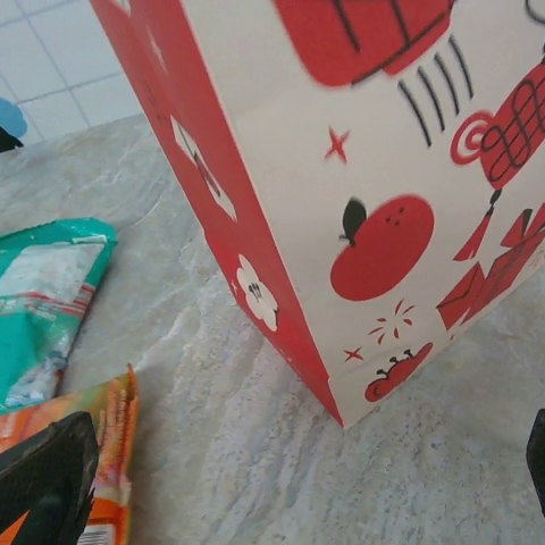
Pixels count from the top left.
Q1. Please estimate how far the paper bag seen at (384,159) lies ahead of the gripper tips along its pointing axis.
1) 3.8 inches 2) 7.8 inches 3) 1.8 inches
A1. 3

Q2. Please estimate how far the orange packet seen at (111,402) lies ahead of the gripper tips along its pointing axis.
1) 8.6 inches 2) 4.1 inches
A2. 2

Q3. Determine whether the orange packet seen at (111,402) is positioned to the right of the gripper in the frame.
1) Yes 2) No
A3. 2

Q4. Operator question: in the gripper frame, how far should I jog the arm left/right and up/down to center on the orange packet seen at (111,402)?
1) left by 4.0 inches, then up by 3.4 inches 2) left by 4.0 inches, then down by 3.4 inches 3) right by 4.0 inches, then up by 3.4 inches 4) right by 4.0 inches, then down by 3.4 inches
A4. 2

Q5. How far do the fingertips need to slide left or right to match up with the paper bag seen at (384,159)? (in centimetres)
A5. Right by 1.8 centimetres

